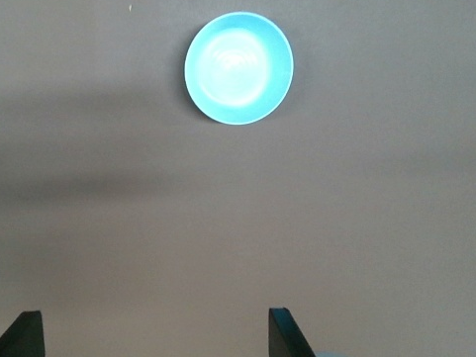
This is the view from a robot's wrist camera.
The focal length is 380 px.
- in-plane offset from the gripper axis to the blue bowl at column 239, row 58: right: 8.2 centimeters and up: 16.3 centimeters
- the blue bowl ahead of fingertips along the gripper's axis: 30.2 centimeters
